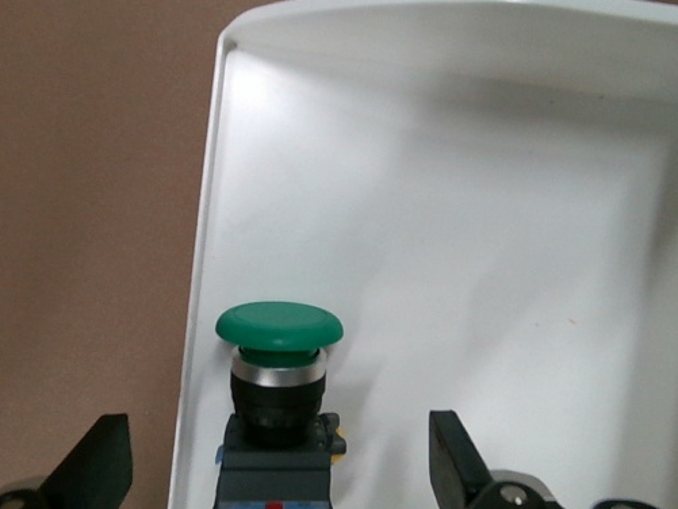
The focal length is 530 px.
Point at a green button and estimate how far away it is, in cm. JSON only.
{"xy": [276, 333], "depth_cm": 14.8}
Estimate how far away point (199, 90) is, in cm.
25.6
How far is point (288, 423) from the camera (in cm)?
15.2
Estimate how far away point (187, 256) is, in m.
0.26
